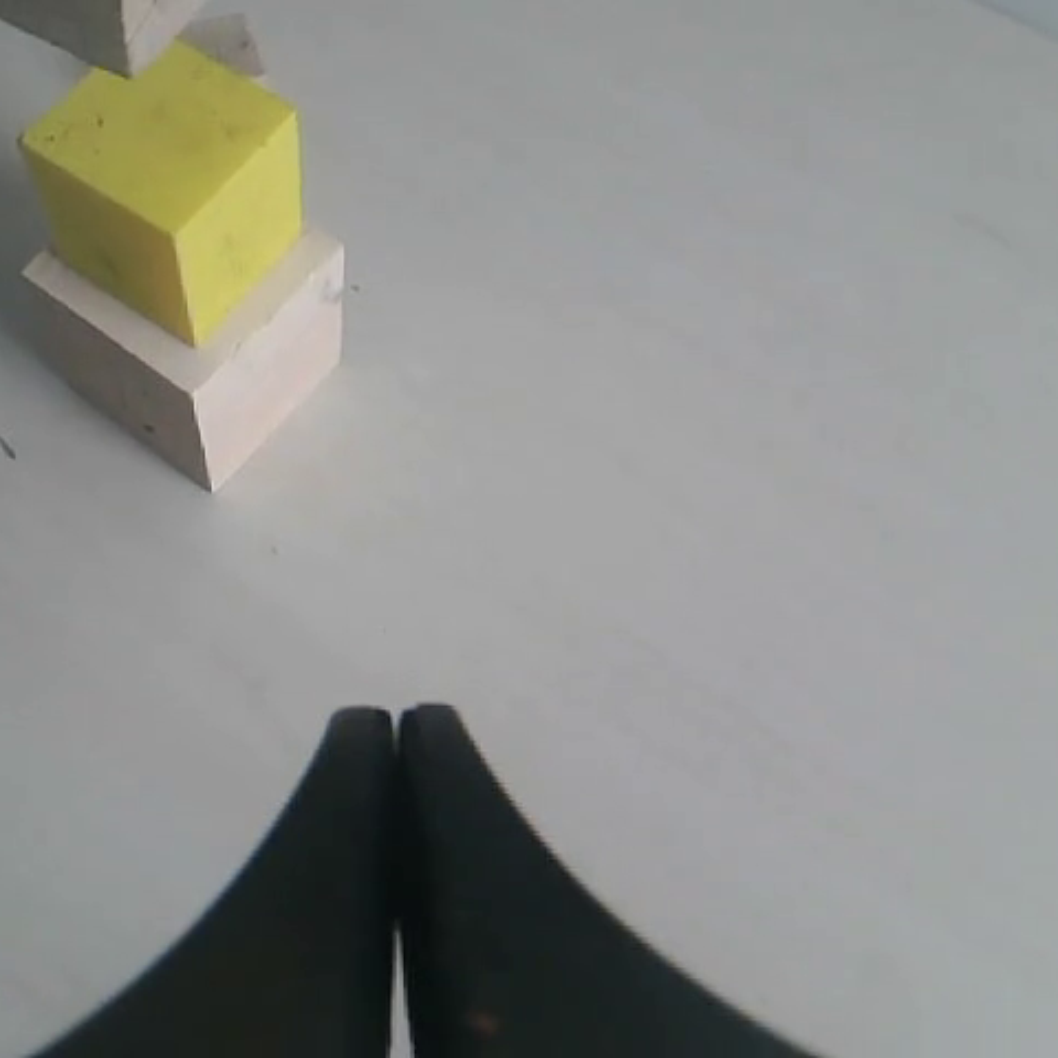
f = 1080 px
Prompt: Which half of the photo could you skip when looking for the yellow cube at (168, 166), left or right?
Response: right

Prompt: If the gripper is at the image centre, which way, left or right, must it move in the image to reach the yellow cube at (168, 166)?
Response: left

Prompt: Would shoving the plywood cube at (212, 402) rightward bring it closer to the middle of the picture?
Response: yes

